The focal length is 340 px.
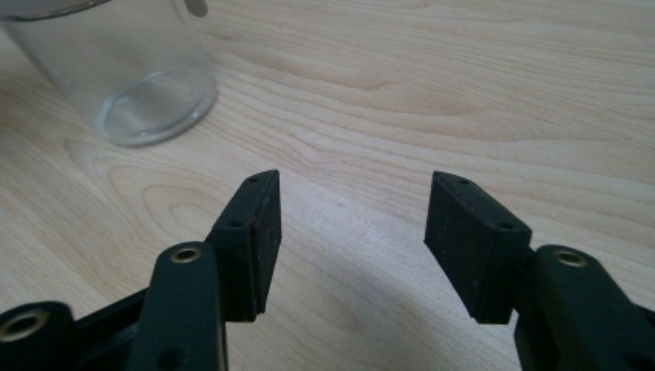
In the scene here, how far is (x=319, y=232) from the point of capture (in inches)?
5.68

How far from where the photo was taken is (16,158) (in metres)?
0.195

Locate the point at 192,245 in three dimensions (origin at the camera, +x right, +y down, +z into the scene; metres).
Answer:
(-0.029, 0.013, 0.071)

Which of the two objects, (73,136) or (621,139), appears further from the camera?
(73,136)

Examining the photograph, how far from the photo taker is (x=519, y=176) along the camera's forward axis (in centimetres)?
15.1

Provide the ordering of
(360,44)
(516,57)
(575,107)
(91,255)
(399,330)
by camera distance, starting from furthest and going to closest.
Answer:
(360,44), (516,57), (575,107), (91,255), (399,330)

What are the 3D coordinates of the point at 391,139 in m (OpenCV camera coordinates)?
(0.033, -0.023, 0.172)

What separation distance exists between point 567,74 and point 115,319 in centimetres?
23.1

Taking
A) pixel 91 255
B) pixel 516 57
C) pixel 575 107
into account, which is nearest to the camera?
pixel 91 255

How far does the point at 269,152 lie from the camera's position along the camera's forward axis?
0.176 meters

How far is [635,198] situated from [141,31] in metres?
0.226

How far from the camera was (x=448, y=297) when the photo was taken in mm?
123

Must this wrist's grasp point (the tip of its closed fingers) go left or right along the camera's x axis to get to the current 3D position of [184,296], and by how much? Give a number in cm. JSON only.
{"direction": "left", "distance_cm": 3.3}

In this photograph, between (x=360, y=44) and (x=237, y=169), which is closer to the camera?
(x=237, y=169)

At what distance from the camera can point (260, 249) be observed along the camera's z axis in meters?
0.076

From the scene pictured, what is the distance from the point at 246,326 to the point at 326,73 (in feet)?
0.505

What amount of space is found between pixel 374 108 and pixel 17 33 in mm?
162

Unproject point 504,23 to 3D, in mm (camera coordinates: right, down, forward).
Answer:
(119, -108, 223)

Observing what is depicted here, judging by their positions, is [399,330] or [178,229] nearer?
[399,330]

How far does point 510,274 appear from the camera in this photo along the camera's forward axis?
72mm

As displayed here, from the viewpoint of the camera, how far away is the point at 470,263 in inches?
3.09

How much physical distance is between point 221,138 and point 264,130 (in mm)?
24

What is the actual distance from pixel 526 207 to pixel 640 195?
0.153ft

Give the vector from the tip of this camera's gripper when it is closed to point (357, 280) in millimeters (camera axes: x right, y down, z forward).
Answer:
(3, 30, 17)

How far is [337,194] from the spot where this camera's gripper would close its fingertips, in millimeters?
43

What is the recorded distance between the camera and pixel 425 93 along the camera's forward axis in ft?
0.625

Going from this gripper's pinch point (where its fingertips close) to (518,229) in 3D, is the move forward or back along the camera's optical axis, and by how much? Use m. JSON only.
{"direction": "back", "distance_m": 0.043}
